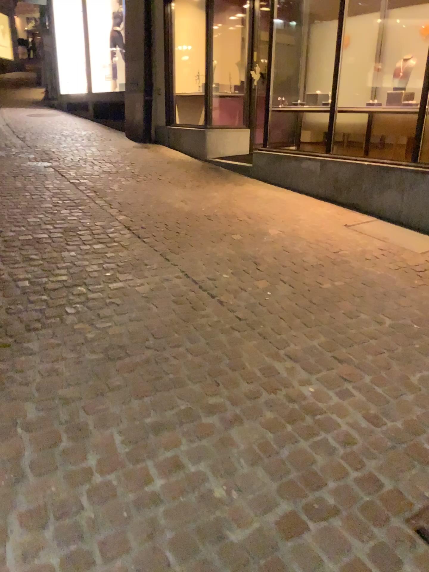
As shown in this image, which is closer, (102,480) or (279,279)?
(102,480)

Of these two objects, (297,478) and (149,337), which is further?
(149,337)

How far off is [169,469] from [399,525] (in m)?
0.77

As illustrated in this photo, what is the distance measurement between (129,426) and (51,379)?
46 centimetres

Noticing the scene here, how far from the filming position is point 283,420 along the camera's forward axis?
1921 mm

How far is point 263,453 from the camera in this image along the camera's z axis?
5.73 ft

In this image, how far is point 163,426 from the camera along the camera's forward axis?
1839 millimetres

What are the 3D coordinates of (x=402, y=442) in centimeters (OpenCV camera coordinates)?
(74, 64, 186)

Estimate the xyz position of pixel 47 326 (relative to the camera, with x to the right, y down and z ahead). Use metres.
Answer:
(-0.86, 0.24, 2.44)

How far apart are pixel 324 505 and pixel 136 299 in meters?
1.63

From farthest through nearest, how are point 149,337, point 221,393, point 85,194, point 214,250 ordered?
1. point 85,194
2. point 214,250
3. point 149,337
4. point 221,393

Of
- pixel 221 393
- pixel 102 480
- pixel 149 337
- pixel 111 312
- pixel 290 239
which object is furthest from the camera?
pixel 290 239

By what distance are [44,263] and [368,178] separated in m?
3.41

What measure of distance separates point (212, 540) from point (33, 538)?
52 cm

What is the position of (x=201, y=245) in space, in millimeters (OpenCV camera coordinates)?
(-99, -269, 3758)

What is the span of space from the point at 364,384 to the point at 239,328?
724 mm

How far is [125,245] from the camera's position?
11.9ft

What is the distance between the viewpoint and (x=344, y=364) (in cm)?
233

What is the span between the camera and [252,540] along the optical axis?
4.60 feet

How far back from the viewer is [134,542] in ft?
4.49

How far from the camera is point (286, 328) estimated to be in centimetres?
263

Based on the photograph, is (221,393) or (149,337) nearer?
(221,393)

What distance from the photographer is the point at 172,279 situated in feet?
10.3
